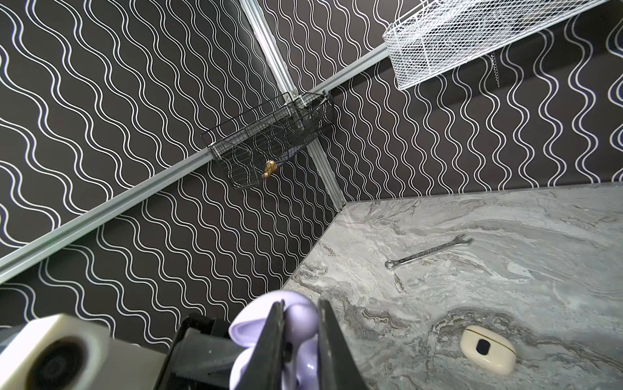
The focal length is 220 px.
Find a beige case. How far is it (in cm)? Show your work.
Pixel: (496, 360)
Opposite edges: (480, 366), (496, 333)
Size in pixels = sqrt((496 - 480)^2 + (366 - 333)^2) = 37 px
Physical size: about 4.4 cm
Depth = focal length * physical size / size in pixels = 220 * 4.4 / 37 = 26.2 cm
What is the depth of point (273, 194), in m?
0.692
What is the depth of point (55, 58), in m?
0.388
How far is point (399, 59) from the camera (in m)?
0.422
